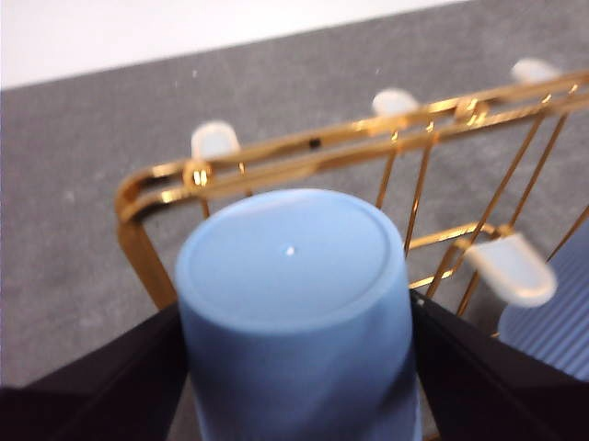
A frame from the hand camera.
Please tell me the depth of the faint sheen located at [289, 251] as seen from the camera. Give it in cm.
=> 9.7 centimetres.
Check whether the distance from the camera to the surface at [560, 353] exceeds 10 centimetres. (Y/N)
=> Y.
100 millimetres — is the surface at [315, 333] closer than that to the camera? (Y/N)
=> Y.
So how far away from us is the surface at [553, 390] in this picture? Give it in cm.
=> 6.8 centimetres.
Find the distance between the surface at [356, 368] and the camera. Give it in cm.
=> 8.8 centimetres.
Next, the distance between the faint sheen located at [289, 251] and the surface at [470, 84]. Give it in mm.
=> 446 millimetres.
